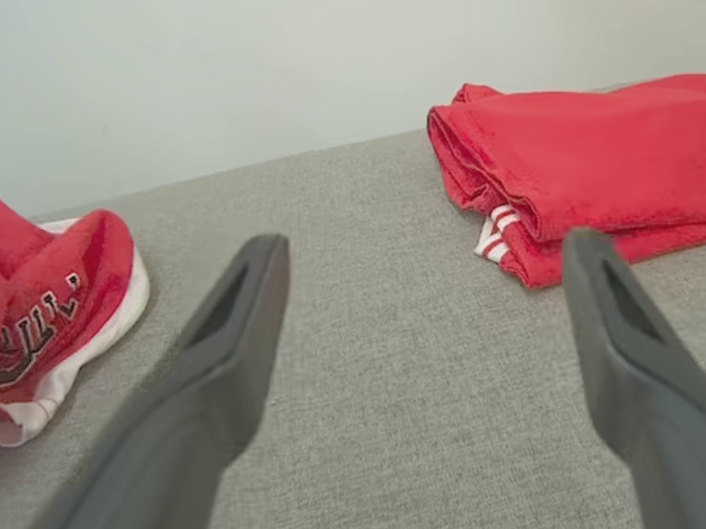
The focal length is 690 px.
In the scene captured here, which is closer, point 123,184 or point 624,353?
point 624,353

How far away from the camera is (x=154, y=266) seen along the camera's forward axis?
1.190 feet

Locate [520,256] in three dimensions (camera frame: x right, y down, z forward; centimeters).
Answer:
(7.0, -0.3, 28.1)

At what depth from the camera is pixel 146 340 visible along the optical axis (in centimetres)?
30.7

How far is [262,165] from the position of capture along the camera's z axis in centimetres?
46.0

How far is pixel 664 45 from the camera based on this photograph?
63.1 cm

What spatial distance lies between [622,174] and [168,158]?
0.47 m

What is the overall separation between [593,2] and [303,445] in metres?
0.54

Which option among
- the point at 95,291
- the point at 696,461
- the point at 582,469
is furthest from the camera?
the point at 95,291

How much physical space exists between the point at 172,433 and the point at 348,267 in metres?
0.24

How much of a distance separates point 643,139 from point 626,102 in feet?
0.14

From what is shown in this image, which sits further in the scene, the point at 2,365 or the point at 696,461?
the point at 2,365

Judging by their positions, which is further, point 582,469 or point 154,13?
point 154,13

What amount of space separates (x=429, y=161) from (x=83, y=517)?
359 millimetres

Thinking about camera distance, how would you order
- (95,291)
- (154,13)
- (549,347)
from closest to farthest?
(549,347) → (95,291) → (154,13)

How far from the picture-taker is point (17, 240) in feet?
1.03

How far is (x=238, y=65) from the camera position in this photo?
24.44 inches

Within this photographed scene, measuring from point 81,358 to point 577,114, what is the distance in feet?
0.85

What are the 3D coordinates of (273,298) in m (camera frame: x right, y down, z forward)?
(-0.012, 0.005, 0.104)

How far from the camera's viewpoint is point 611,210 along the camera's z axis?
0.27 m

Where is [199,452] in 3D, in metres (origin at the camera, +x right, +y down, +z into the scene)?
(-0.017, 0.021, 0.080)

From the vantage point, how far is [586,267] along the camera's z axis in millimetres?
96

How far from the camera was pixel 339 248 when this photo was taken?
13.36 inches
